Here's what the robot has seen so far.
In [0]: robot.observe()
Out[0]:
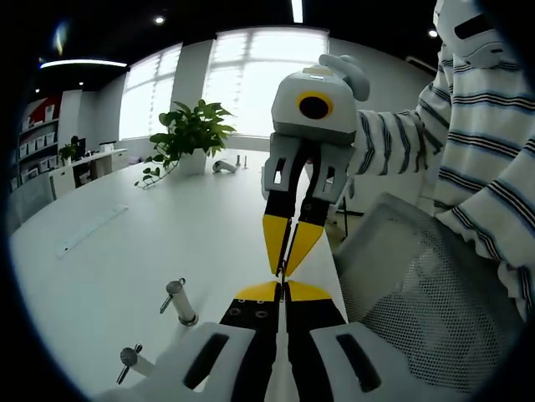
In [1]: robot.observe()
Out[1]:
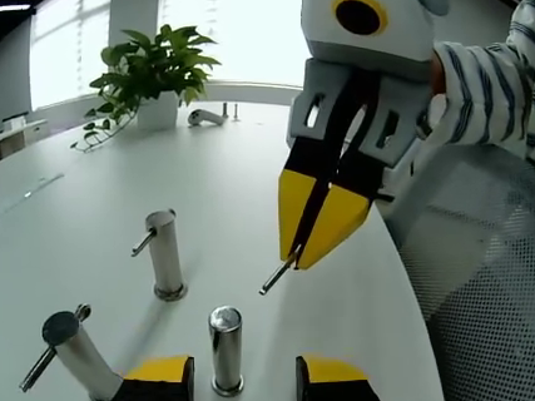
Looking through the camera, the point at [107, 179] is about 38.8 cm away.
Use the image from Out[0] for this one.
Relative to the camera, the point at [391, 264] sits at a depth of 22.7 cm.
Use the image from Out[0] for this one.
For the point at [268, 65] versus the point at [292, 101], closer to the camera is the point at [292, 101].
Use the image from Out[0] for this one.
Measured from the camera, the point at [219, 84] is 201.6 cm away.
